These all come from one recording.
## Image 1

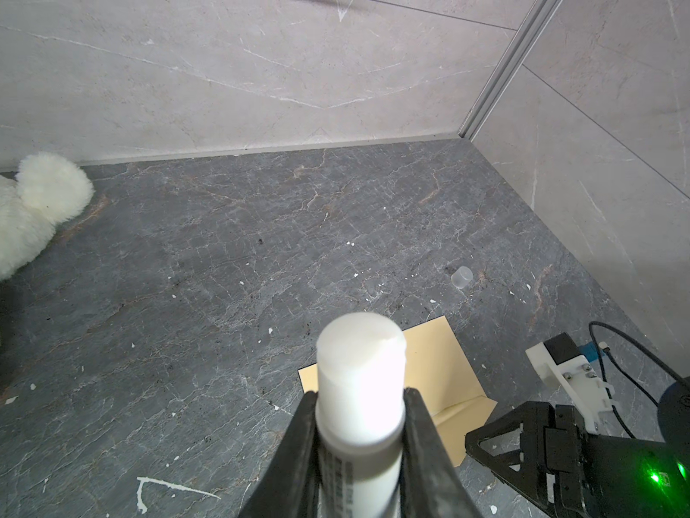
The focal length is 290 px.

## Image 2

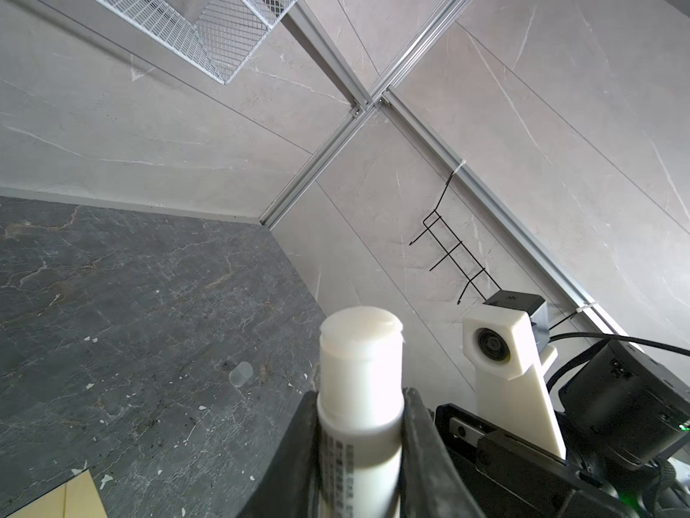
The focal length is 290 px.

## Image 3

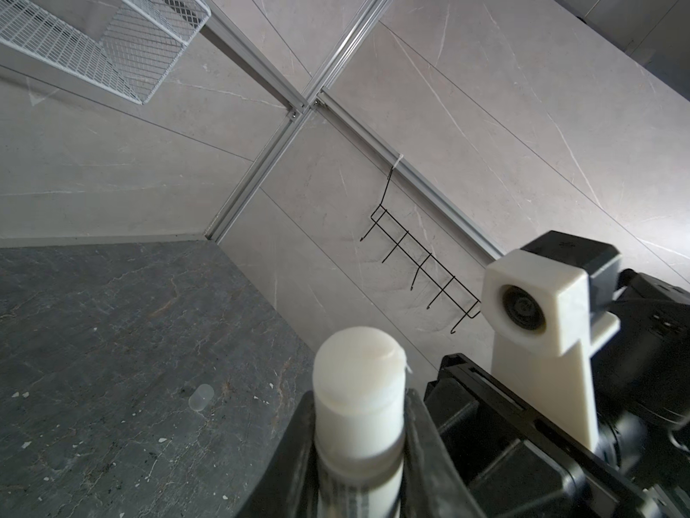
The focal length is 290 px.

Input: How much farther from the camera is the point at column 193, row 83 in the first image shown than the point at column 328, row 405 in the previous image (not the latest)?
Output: 335mm
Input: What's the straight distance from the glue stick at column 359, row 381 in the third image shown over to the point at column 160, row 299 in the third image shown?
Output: 589mm
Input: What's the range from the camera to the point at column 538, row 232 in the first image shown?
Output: 594mm
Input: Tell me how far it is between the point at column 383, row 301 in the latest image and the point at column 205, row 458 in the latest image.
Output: 470mm
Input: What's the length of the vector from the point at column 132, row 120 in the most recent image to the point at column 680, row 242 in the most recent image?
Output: 1049mm
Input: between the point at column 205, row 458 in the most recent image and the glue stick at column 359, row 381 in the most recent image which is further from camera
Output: The point at column 205, row 458 in the most recent image
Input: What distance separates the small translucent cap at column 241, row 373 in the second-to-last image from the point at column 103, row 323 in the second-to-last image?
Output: 186mm
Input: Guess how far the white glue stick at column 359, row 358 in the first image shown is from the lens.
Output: 69mm
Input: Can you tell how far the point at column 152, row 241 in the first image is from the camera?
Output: 375mm
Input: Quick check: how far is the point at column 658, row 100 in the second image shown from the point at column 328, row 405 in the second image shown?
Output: 808mm
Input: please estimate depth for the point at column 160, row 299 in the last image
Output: 549mm
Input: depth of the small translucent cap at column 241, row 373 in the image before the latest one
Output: 467mm
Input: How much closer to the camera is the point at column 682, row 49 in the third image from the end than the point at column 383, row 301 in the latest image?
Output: 330mm
